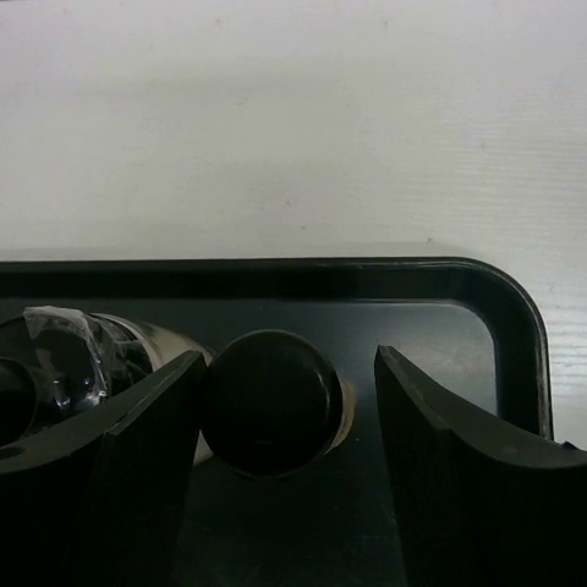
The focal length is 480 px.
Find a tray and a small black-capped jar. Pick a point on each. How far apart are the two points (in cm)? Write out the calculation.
Tray: at (499, 306), depth ≈ 21.7 cm
Small black-capped jar: at (273, 422), depth ≈ 12.8 cm
Offset in the image plane ≈ 10.1 cm
Depth offset = 21.7 - 12.8 = 8.9 cm
Distance = sqrt(offset in the image plane^2 + depth offset^2) = sqrt(10.1^2 + 8.9^2) = 13.5 cm
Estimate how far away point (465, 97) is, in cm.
25.6
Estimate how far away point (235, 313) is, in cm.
24.8
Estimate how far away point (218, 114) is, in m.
0.276
